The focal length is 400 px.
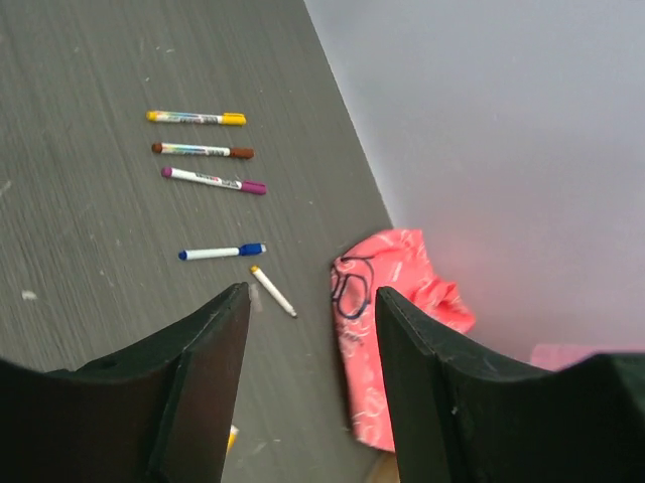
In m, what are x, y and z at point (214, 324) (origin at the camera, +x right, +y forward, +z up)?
(-0.026, 0.102, -0.020)

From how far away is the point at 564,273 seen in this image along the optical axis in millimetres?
610

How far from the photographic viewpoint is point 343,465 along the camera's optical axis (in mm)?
479

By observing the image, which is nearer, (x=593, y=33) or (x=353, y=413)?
(x=353, y=413)

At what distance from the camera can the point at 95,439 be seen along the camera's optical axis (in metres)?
0.053

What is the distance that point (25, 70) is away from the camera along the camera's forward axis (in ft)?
1.187

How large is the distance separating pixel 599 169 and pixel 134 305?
0.626 meters

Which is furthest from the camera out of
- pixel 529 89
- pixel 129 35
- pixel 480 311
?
pixel 480 311

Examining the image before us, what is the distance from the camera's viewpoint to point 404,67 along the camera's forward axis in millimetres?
707

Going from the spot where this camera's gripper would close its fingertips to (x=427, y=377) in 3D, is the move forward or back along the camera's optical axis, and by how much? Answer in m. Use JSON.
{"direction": "back", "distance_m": 0.069}

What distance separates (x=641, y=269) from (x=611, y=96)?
24.5cm

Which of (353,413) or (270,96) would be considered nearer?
(353,413)

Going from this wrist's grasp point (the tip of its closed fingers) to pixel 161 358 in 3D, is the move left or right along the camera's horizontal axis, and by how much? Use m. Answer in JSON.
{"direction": "left", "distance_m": 0.029}

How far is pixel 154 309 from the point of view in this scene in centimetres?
37.7

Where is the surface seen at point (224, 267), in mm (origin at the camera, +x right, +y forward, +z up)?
(-105, 449, -24)

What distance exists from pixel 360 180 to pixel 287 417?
0.432 m

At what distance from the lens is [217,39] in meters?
0.563

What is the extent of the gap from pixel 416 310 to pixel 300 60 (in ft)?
2.268

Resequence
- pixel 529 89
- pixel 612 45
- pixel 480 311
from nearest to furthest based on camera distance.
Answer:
1. pixel 612 45
2. pixel 529 89
3. pixel 480 311

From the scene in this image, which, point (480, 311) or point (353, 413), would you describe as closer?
point (353, 413)

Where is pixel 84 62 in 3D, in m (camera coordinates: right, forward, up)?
(-0.241, 0.406, 0.190)

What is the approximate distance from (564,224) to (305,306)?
1.364ft

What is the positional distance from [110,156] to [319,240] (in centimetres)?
29.6

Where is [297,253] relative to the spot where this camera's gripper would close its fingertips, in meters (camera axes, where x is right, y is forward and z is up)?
(-0.024, 0.393, 0.009)

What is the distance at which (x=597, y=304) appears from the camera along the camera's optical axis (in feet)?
1.941

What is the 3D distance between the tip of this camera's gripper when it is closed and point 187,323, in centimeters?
5.6

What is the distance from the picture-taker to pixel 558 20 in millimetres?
556
